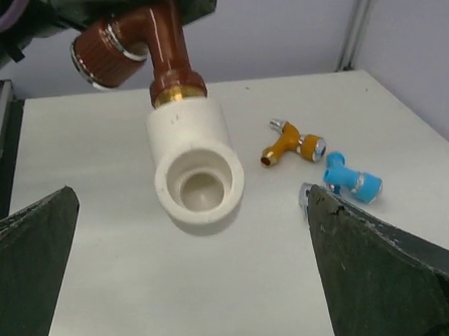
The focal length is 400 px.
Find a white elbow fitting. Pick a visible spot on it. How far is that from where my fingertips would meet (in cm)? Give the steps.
Where the fingertips would meet: pixel (193, 198), depth ≈ 14.9 cm
White elbow fitting: pixel (199, 181), depth ≈ 15.9 cm
Forward = object depth - fingertip depth = 15.9 - 14.9 = 1.0 cm
Right of the fingertips ≈ 0.2 cm
Down from the fingertips ≈ -0.5 cm
Total distance = √(forward² + right² + down²) = √(1.0² + 0.2² + (-0.5)²) = 1.1 cm
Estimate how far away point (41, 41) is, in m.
0.724
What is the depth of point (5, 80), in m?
0.745
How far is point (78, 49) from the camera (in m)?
0.222
